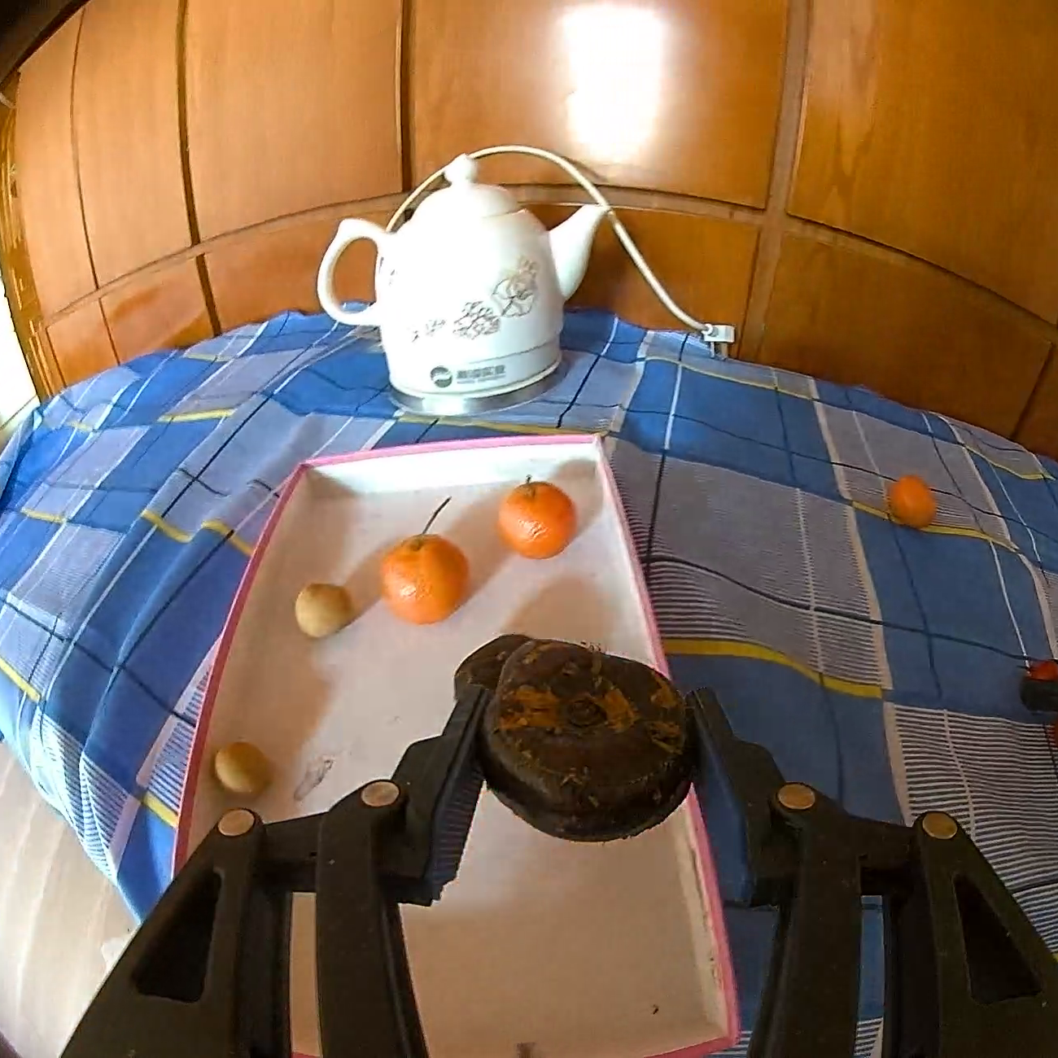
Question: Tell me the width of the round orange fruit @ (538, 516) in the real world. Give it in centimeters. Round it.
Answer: 4 centimeters

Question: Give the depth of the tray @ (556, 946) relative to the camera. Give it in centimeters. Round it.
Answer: 13 centimeters

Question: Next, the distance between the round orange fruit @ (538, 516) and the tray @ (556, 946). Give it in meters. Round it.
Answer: 0.18 meters

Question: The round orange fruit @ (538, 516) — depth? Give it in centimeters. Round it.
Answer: 24 centimeters

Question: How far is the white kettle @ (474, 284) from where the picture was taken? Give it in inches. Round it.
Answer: 12 inches

